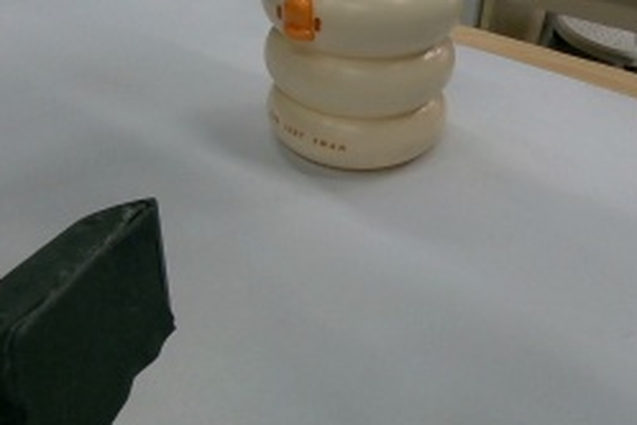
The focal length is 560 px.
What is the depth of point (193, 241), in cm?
25.1
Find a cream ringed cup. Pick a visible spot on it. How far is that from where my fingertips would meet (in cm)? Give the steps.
Where the fingertips would meet: at (416, 216), depth ≈ 11.2 cm
Cream ringed cup: at (364, 49), depth ≈ 25.7 cm
Ahead = object depth − fingertip depth = 25.7 − 11.2 = 14.5 cm
Right of the fingertips ≈ -1.2 cm
Down from the fingertips ≈ -6.8 cm
Total distance = √(ahead² + right² + down²) = √(14.5² + (-1.2)² + (-6.8)²) = 16.1 cm
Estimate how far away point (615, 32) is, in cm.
192.1
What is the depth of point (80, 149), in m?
0.30
